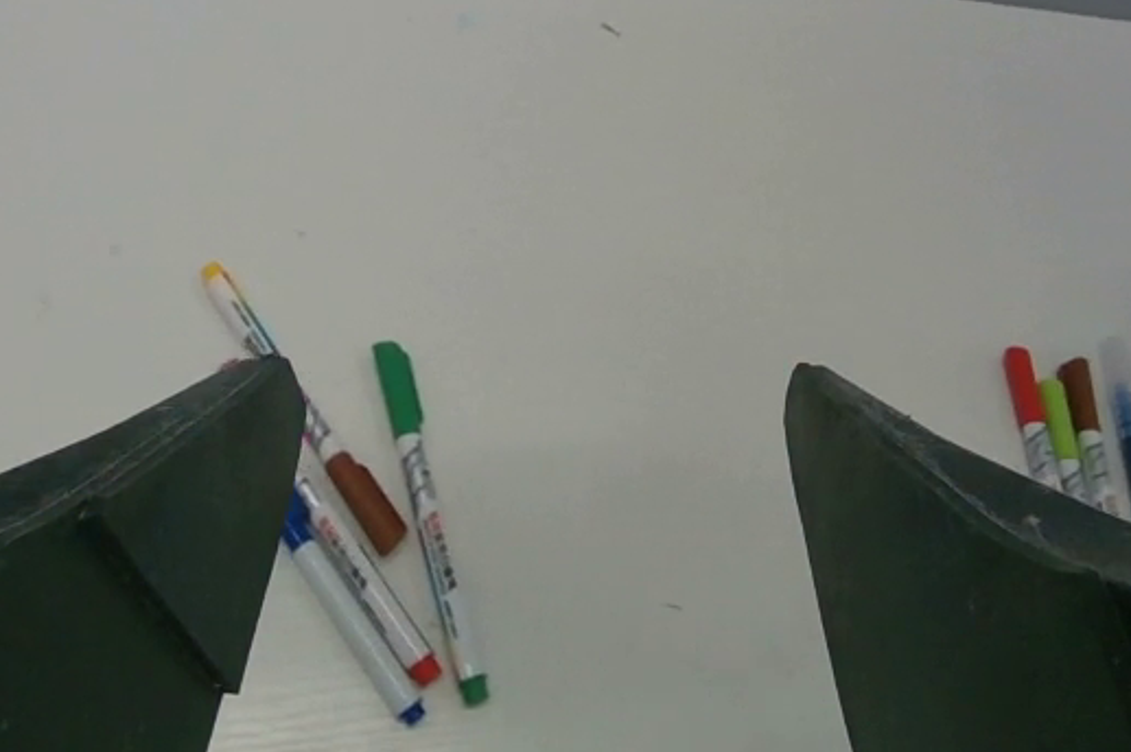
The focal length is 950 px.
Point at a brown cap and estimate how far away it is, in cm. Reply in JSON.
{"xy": [359, 490], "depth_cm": 34.6}
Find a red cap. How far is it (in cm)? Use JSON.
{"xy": [1022, 385], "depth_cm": 45.0}
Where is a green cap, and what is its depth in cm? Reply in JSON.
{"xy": [390, 359], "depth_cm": 37.9}
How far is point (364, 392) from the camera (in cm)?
38.0
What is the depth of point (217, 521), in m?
0.116
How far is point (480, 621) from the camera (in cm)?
33.9
